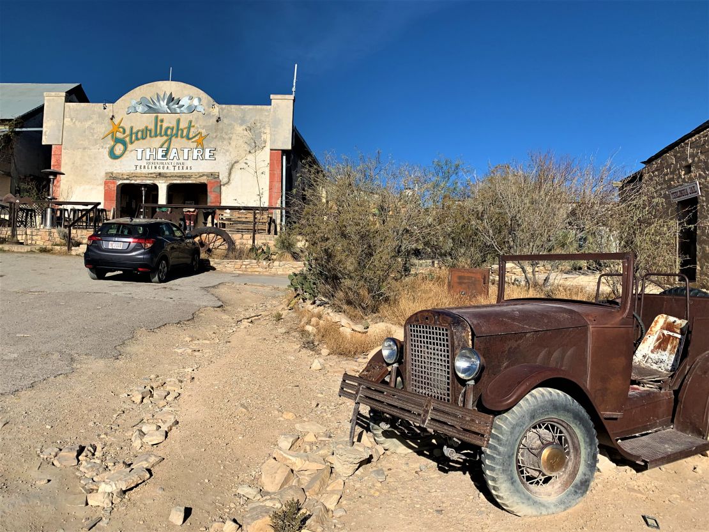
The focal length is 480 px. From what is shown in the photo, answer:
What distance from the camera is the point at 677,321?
4102 mm

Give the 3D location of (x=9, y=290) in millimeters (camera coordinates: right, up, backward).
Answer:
(-6556, -474, -9070)

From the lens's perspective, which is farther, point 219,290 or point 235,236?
point 235,236

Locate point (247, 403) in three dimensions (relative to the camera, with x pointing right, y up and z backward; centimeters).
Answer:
(-105, -136, -470)

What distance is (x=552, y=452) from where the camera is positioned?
2957 millimetres

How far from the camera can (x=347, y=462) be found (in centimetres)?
345

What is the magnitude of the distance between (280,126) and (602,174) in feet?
45.9

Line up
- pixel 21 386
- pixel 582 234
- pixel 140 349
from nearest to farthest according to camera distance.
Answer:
pixel 21 386
pixel 140 349
pixel 582 234

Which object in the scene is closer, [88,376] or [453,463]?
[453,463]

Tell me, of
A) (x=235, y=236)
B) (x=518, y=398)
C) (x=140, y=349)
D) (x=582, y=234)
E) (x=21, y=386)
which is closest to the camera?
(x=518, y=398)

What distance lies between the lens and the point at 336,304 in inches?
312

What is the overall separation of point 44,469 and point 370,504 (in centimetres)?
224

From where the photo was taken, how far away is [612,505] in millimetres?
3078

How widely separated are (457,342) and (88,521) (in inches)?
97.3

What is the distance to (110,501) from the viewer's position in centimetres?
299

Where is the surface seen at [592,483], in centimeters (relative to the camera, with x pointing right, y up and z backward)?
(166, -152, -334)

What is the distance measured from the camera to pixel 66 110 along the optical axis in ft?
72.4

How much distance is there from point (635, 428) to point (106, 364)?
5239mm

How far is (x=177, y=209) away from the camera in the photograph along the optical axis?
21484 mm

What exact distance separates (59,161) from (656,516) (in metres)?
25.3

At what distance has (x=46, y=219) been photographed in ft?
63.7

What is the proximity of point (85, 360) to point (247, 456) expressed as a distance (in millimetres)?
2852
